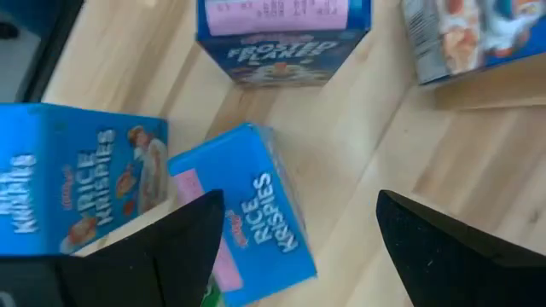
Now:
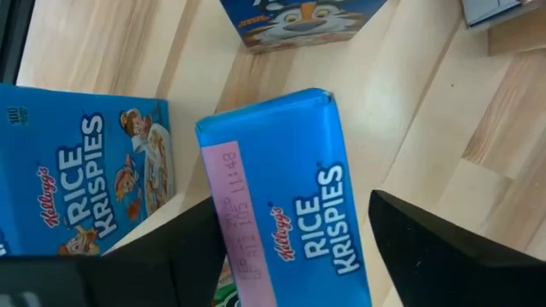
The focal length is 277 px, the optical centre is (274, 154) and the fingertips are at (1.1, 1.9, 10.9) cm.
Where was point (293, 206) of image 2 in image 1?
[240, 207]
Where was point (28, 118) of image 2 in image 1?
[61, 127]
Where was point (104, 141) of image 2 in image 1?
[112, 149]
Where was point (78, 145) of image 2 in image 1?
[93, 150]
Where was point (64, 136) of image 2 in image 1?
[83, 142]
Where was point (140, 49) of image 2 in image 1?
[149, 80]
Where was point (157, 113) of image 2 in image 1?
[158, 131]
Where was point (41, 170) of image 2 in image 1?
[65, 167]
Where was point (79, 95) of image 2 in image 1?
[98, 113]
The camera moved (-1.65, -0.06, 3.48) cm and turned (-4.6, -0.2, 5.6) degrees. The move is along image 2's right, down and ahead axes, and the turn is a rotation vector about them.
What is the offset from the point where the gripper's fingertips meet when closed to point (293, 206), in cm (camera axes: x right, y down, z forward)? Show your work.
Match in image 1: (240, 207)
Lens distortion: small
Corrected for the turn = (240, 207) rotated by (4.6, 0.2, -5.6) degrees = (246, 187)
Disparity in x = 246 - 293 = -47 px
Pixels from centre = 246 - 274 = -28 px
Depth = (focal length * move right - pixels from centre * move ahead) / disparity = (277 * (-1.65) - (-28) * 3.48) / (-47) = (-457.05 - (-97.44)) / (-47) = -359.61 / (-47) = 7.7 cm
Right of the camera = (x - centre x) * depth / focal length = (293 - 274) * 7.7 / 277 = 0.5 cm
Down from the camera = (y - centre y) * depth / focal length = (206 - 154) * 7.7 / 277 = 1.4 cm
From the fingertips = (right, down, depth) - fingertips = (0.5, 1.4, 7.7) - (1.1, 1.9, 10.9) = (-0.6, -0.5, -3.2) cm
Between the fingers? maybe
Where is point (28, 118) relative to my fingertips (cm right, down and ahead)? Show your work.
Match in image 1: (61, 127)
Lens distortion: small
Corrected for the turn = (61, 127) rotated by (4.6, 0.2, -5.6) degrees = (58, 126)
Disparity in x = 58 - 28 = 30 px
Pixels from centre = 58 - 274 = -216 px
Depth = (focal length * move right - pixels from centre * move ahead) / disparity = (277 * (-1.65) - (-216) * 3.48) / 30 = (-457.05 - (-751.68)) / 30 = 294.63 / 30 = 9.8 cm
Right of the camera ≈ -8.9 cm
Down from the camera ≈ -1.3 cm
From the fingertips = (right, down, depth) - fingertips = (-8.9, -1.3, 9.8) - (1.1, 1.9, 10.9) = (-10.0, -3.2, -1.1) cm
Between the fingers? no
